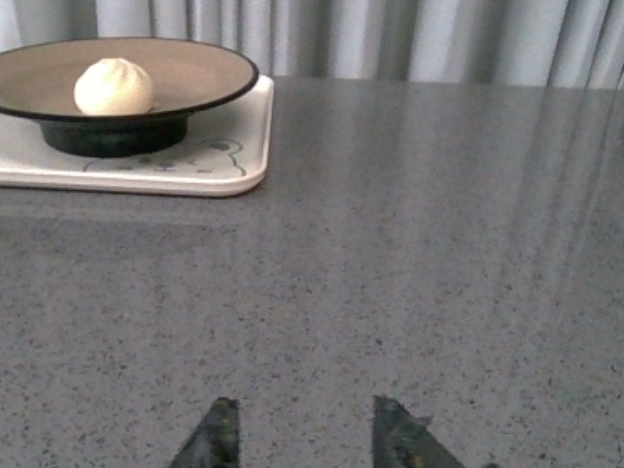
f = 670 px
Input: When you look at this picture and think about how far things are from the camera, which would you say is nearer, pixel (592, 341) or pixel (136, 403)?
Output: pixel (136, 403)
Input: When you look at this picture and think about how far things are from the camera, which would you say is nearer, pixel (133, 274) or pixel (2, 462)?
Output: pixel (2, 462)
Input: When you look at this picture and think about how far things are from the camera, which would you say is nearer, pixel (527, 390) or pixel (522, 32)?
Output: pixel (527, 390)
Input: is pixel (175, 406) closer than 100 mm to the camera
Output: no
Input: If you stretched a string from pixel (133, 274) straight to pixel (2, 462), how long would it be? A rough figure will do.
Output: 137 mm
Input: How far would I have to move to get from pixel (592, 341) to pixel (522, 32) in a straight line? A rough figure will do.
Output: 491 mm
